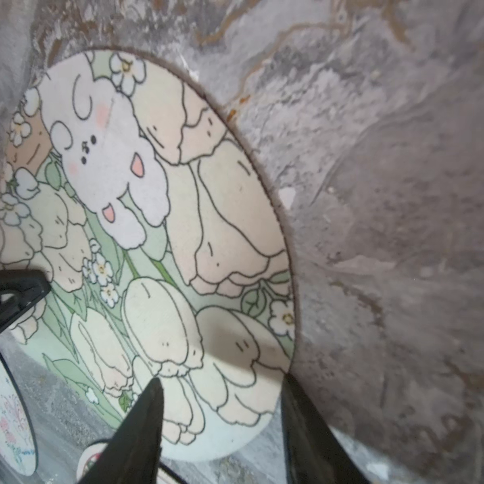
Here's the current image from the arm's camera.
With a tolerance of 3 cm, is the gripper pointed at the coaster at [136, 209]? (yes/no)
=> no
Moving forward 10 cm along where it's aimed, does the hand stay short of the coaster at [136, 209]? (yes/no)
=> no
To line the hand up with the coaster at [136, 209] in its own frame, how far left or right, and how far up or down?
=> 3.9 cm to the left, 4.7 cm up
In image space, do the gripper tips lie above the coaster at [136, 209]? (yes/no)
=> no
